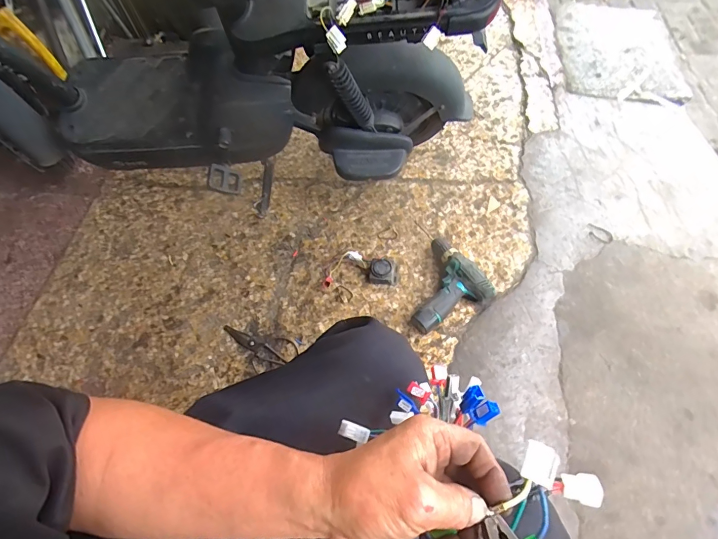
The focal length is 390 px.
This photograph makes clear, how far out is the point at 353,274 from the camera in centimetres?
93.8

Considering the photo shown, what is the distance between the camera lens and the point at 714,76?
1409 millimetres

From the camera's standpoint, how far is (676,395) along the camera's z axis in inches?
31.68

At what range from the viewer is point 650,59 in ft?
4.408

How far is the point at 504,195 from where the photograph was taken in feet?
3.353

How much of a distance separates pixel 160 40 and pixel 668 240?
5.874 ft

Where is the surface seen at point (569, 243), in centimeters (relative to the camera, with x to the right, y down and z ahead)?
(51.2, -6.3, 95.3)

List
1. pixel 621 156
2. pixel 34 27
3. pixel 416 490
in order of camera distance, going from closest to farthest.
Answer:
pixel 416 490 < pixel 621 156 < pixel 34 27

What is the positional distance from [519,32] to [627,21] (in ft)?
1.651

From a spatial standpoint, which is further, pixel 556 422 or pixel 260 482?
pixel 556 422

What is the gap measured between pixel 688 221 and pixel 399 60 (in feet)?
2.864

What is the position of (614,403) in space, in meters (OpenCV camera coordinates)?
(0.512, 0.268, 0.787)

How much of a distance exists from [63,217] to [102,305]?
0.334 metres

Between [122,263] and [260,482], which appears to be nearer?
[260,482]

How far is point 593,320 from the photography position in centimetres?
85.8

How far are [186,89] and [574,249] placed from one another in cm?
99.7

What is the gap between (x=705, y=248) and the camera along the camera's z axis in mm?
1001

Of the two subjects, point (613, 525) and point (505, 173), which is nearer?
point (613, 525)

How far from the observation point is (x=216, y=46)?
830mm

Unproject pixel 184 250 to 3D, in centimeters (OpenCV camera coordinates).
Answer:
(-44.5, -4.8, 99.9)

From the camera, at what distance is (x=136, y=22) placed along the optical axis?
1.491 metres

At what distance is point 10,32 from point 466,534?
5.056ft

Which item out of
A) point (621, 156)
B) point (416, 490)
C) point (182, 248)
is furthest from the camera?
point (621, 156)
